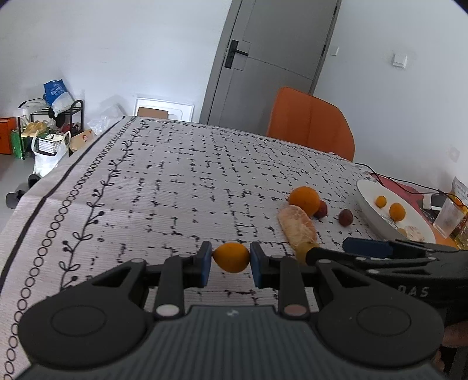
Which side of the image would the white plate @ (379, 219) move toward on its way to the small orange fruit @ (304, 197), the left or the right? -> left
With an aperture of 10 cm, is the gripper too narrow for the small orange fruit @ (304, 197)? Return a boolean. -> false
